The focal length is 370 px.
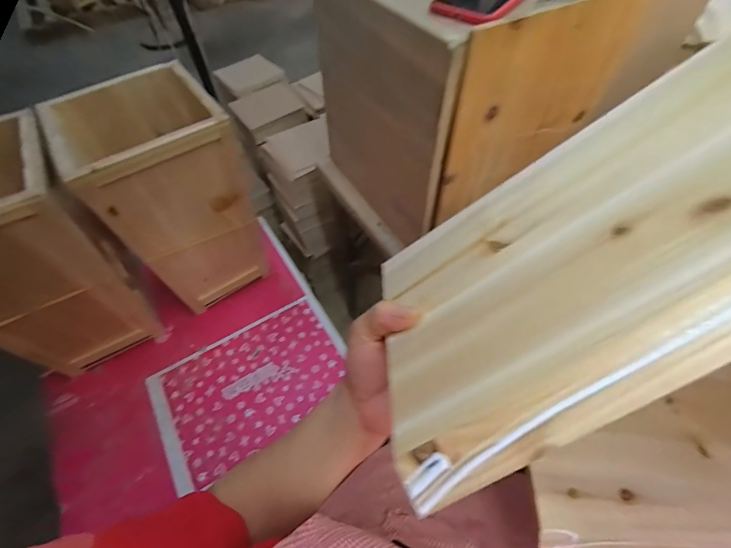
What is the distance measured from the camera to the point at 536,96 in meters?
0.476

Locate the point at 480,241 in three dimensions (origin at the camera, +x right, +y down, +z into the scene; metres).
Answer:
(0.087, -0.024, 0.283)

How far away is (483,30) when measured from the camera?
370 millimetres

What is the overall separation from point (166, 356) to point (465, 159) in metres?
0.742

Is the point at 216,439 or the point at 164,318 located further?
the point at 164,318

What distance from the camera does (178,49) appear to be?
4.438 feet

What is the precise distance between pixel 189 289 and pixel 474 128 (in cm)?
67.9

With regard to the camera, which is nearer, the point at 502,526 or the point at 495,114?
the point at 495,114

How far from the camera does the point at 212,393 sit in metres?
0.800

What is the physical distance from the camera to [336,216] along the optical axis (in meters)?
1.050

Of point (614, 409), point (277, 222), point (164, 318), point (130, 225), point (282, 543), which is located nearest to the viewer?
point (614, 409)

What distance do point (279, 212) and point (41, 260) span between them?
80.0cm

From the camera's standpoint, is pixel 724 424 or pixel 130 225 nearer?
pixel 724 424

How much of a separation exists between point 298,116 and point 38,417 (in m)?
1.143

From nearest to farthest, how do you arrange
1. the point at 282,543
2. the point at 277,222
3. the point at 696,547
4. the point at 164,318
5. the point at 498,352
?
1. the point at 498,352
2. the point at 282,543
3. the point at 696,547
4. the point at 164,318
5. the point at 277,222

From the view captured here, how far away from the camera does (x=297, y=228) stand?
107.7 centimetres

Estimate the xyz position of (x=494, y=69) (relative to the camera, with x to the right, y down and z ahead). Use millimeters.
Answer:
(143, -227, 415)

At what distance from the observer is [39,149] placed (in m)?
0.550

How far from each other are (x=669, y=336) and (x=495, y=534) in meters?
0.497

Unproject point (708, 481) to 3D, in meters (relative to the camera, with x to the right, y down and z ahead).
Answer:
(0.387, 0.234, 0.422)

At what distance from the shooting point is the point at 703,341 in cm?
14.3

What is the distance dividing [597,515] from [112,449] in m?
0.830

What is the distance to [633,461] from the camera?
0.432m
